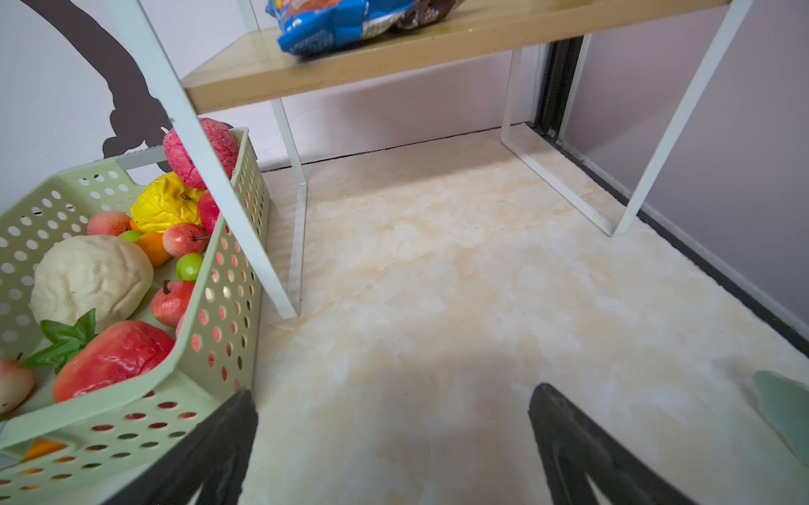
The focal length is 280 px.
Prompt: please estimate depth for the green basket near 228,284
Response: Around 0.185 metres.

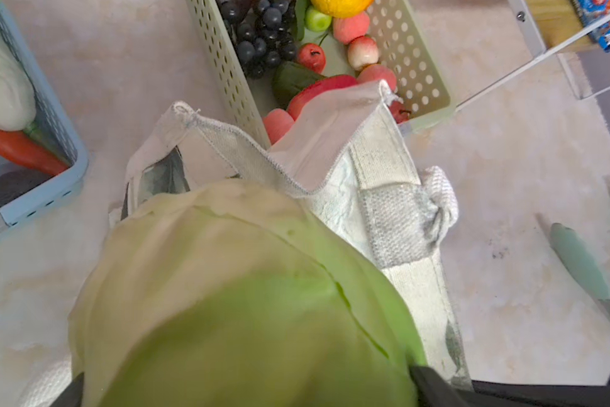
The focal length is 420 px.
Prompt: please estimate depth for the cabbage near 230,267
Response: Around 0.080 metres.

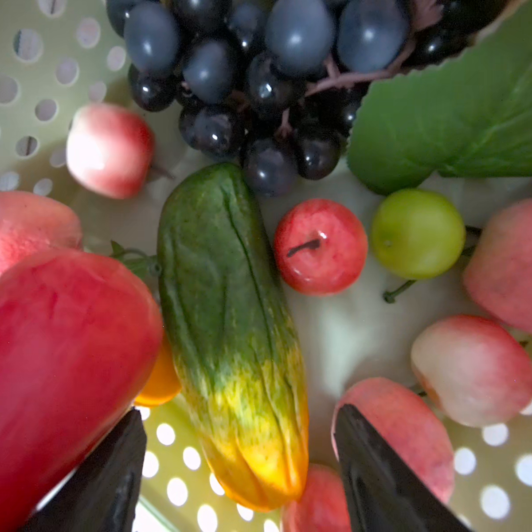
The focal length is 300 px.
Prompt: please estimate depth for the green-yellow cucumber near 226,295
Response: Around 0.123 metres.

